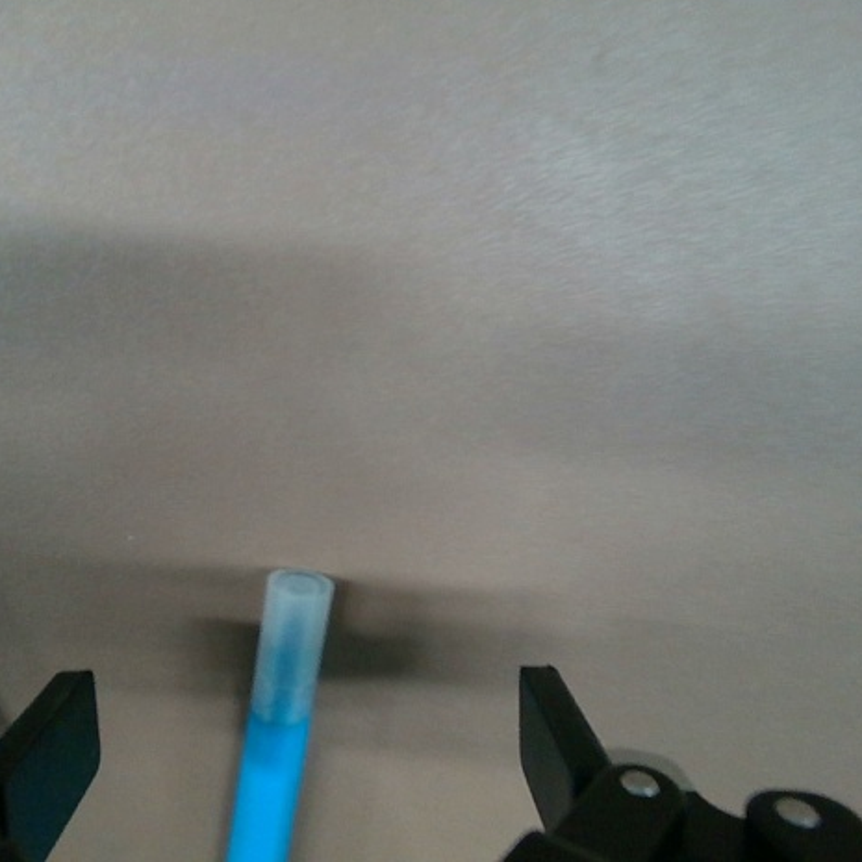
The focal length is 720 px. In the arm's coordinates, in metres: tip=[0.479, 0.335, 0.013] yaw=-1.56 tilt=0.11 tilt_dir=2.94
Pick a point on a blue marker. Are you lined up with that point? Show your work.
Blue marker: at (280, 716)
Going straight down, the gripper lands at: (312, 657)
Offset right in the image ≈ -0.007 m
Offset up in the image ≈ -0.015 m
Image right, in the arm's axes = (cos(yaw), sin(yaw)) = (cos(-1.56), sin(-1.56)) = (0.011, -1.000)
Image up, in the arm's axes = (-sin(yaw), cos(yaw)) = (1.000, 0.011)
Move = offset right * image right + offset up * image up = -0.007 * (0.011, -1.000) + (-0.015) * (1.000, 0.011) = (-0.015, 0.007) m
New position = tip + move = (0.479, 0.335) + (-0.015, 0.007) = (0.464, 0.342) m
Distance to move = sqrt((-0.015)^2 + 0.007^2) = 0.017 m
Lined up (within 0.02 m)? 0.017 < 0.02, so yes
